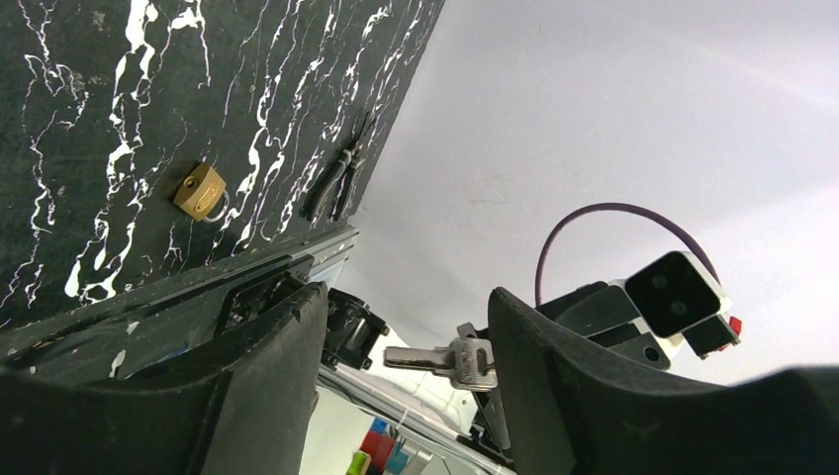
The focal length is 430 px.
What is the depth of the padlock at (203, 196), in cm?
32.0
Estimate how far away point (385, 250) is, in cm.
81.4
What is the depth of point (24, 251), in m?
0.218
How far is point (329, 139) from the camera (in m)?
0.513
